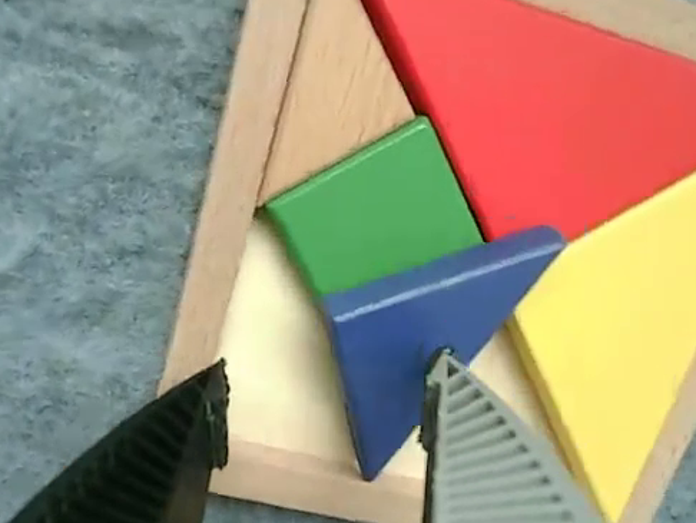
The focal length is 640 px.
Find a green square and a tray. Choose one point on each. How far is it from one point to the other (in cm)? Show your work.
Green square: pixel (378, 211), depth: about 12.7 cm
Tray: pixel (237, 217), depth: about 12.9 cm
Gap in the image plane: about 2.8 cm
Depth gap = 12.9 - 12.7 = 0.2 cm
Straight-line distance = sqrt(gap in the image plane^2 + depth gap^2) = sqrt(2.8^2 + 0.2^2) = 2.8 cm
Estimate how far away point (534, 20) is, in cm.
12.2
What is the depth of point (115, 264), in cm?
13.6
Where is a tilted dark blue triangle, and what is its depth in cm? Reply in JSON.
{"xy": [421, 323], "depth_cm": 12.8}
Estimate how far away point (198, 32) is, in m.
0.126
